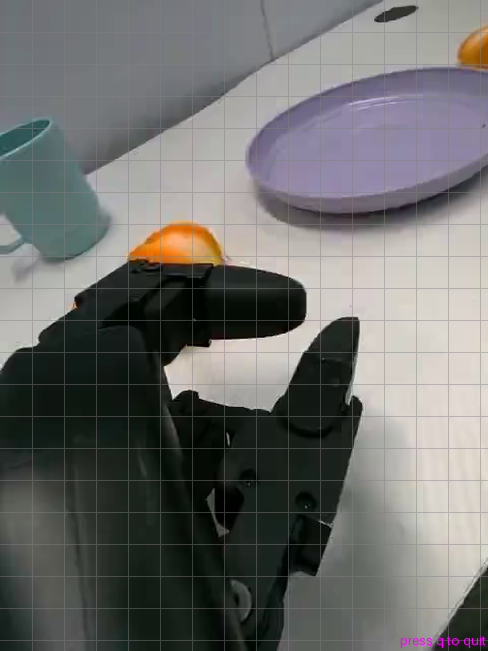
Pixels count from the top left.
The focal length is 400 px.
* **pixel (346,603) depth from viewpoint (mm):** 134
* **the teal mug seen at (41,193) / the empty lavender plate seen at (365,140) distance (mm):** 262
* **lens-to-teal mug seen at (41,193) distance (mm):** 301
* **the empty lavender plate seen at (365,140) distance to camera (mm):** 328
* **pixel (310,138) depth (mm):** 358
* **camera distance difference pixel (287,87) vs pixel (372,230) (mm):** 227
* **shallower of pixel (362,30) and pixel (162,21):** pixel (162,21)
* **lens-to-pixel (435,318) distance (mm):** 198
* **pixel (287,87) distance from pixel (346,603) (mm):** 515
